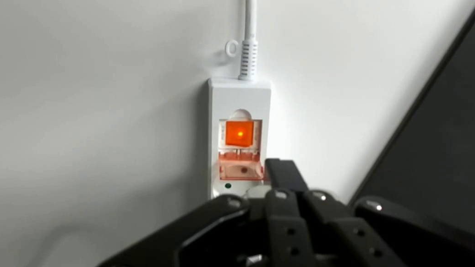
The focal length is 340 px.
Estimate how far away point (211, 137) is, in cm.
27.0
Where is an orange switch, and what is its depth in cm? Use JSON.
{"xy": [238, 128], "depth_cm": 26.9}
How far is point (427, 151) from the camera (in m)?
0.31
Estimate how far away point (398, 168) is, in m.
0.32
